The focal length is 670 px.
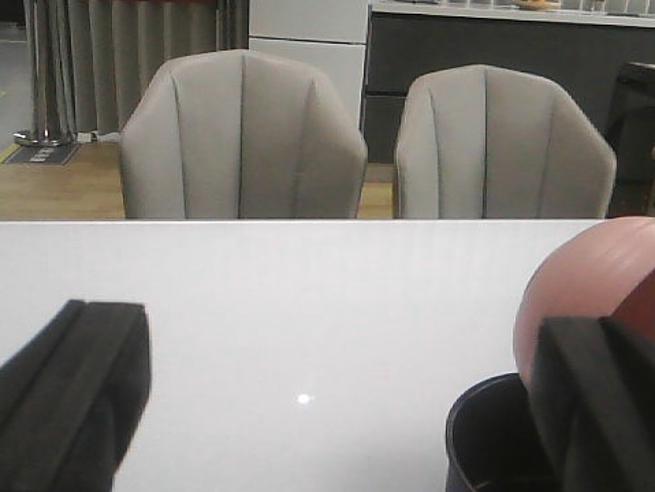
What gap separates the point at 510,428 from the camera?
48.6 cm

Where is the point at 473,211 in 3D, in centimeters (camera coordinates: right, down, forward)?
(32.4, -7.7, 147.3)

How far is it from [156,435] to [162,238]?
38.4 cm

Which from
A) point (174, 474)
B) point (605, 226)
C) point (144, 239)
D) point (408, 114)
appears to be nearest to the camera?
point (605, 226)

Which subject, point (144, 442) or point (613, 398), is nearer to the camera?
point (613, 398)

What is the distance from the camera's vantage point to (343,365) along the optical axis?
0.631m

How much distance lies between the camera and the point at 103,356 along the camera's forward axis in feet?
0.316

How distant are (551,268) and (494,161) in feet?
3.731

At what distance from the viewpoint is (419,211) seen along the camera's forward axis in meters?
1.374

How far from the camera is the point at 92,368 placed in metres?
0.093

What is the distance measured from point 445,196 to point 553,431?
135.5cm

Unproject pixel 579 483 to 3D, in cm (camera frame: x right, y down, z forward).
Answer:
(3.4, 3.2, 9.3)

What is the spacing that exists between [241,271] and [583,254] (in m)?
0.507

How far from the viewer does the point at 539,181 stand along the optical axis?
1443mm

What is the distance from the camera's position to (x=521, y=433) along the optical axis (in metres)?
0.490

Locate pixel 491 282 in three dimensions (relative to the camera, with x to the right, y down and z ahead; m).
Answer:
(0.198, 0.044, 0.811)

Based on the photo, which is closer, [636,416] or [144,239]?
[636,416]

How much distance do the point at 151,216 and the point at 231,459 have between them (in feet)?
2.858

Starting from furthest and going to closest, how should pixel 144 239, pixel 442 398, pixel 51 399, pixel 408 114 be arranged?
pixel 408 114 > pixel 144 239 > pixel 442 398 > pixel 51 399

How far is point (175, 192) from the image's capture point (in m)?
1.350

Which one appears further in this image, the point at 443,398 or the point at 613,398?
the point at 443,398

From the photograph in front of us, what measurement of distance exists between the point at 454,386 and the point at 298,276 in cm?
25.4

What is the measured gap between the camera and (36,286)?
74.0cm
